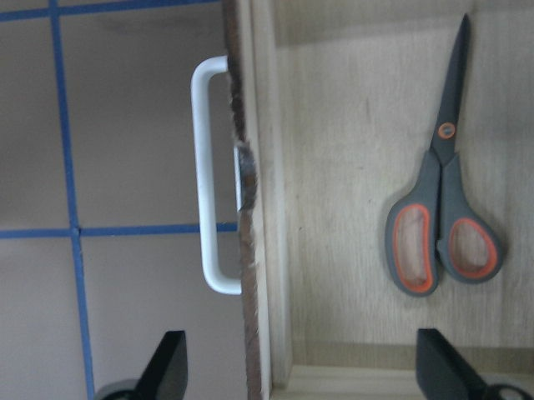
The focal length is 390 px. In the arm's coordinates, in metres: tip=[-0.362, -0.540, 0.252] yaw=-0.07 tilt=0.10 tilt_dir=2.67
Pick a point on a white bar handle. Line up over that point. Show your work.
White bar handle: at (221, 283)
Spot straight below the gripper: (301, 262)
Offset right in the picture ~ -0.058 m
Offset up in the picture ~ -0.009 m
Picture right, in the arm's axes = (cos(yaw), sin(yaw)) = (cos(-0.07), sin(-0.07)) = (0.998, -0.070)
Picture up, in the arm's axes = (-sin(yaw), cos(yaw)) = (0.070, 0.998)
Move = offset right * picture right + offset up * picture up = -0.058 * (0.998, -0.070) + (-0.009) * (0.070, 0.998) = (-0.059, -0.005) m
New position = tip + move = (-0.362, -0.540) + (-0.059, -0.005) = (-0.421, -0.545) m
Distance to move = sqrt((-0.059)**2 + (-0.005)**2) = 0.059 m
Lined up before moving (within 0.02 m)? 0.059 >= 0.02, so no
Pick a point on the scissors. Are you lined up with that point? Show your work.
Scissors: at (470, 250)
Spot straight below the gripper: (301, 262)
Offset right in the picture ~ 0.120 m
Offset up in the picture ~ 0.011 m
Picture right, in the arm's axes = (cos(yaw), sin(yaw)) = (cos(-0.07), sin(-0.07)) = (0.998, -0.070)
Picture up, in the arm's axes = (-sin(yaw), cos(yaw)) = (0.070, 0.998)
Move = offset right * picture right + offset up * picture up = 0.120 * (0.998, -0.070) + 0.011 * (0.070, 0.998) = (0.121, 0.003) m
New position = tip + move = (-0.362, -0.540) + (0.121, 0.003) = (-0.241, -0.537) m
Distance to move = sqrt(0.121**2 + 0.003**2) = 0.121 m
Lined up (within 0.02 m)? 0.121 >= 0.02, so no
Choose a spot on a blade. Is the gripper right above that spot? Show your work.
Blade: at (444, 137)
Spot straight below the gripper: (301, 262)
Offset right in the picture ~ 0.099 m
Offset up in the picture ~ 0.093 m
Picture right, in the arm's axes = (cos(yaw), sin(yaw)) = (cos(-0.07), sin(-0.07)) = (0.998, -0.070)
Picture up, in the arm's axes = (-sin(yaw), cos(yaw)) = (0.070, 0.998)
Move = offset right * picture right + offset up * picture up = 0.099 * (0.998, -0.070) + 0.093 * (0.070, 0.998) = (0.105, 0.086) m
New position = tip + move = (-0.362, -0.540) + (0.105, 0.086) = (-0.257, -0.454) m
Distance to move = sqrt(0.105**2 + 0.086**2) = 0.136 m
Lined up (within 0.02 m)? 0.136 >= 0.02, so no
